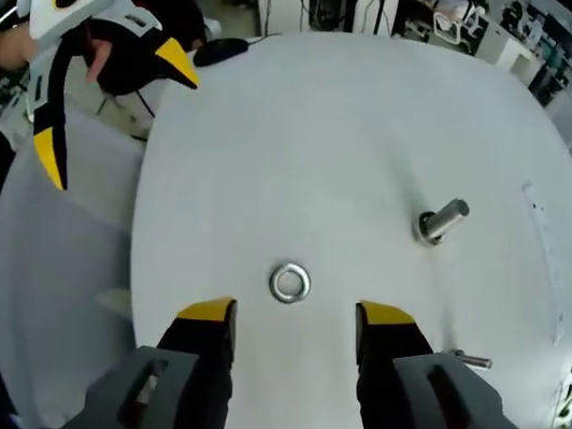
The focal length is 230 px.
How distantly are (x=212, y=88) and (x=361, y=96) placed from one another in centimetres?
22.2

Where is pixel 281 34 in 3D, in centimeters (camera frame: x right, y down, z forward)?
(-1.1, -37.5, 37.1)

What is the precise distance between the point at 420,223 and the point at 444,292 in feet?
0.247

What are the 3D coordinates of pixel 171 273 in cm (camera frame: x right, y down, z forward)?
(-10.8, 5.7, 19.3)

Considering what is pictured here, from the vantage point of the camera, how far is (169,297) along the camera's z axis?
0.184m

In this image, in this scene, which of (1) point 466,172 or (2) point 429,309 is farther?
(1) point 466,172

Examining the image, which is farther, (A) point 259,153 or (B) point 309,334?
(A) point 259,153

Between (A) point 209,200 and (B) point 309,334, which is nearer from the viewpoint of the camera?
(B) point 309,334

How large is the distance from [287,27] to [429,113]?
183.7 cm

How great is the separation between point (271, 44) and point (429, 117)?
0.315m

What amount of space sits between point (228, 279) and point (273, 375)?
0.308 feet

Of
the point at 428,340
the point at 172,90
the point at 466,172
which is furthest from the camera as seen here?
the point at 172,90

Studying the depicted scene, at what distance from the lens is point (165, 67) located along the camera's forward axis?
0.128 meters

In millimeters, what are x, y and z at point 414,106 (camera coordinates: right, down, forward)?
(191, -158, 273)

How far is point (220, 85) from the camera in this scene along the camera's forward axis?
29.9cm

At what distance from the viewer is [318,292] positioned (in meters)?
0.183

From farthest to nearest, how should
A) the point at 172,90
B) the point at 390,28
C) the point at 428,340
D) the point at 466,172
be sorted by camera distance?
the point at 390,28 → the point at 172,90 → the point at 466,172 → the point at 428,340

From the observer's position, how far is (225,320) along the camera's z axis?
8.6 cm

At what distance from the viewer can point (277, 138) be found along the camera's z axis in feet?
0.819

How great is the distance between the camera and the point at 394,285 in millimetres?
182

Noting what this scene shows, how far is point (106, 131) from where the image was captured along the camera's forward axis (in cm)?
21.0

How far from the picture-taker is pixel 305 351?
0.537 feet

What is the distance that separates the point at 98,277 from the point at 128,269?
39 millimetres
